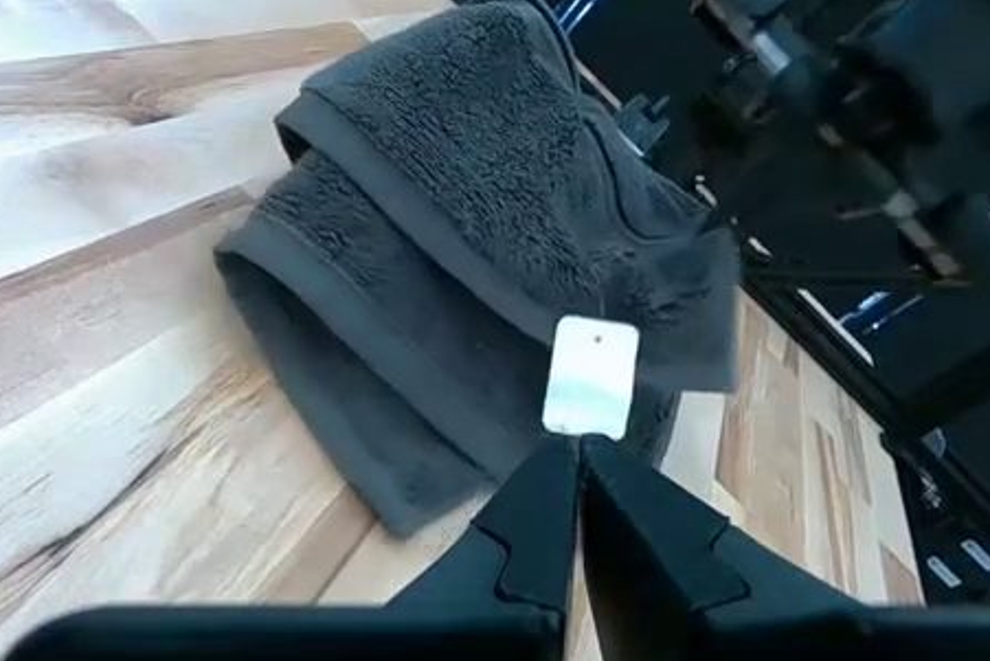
Q1. I want to know the distance between the gripper fingertips and the towel seen at <411, 258>. (in cm)
A1. 21.1

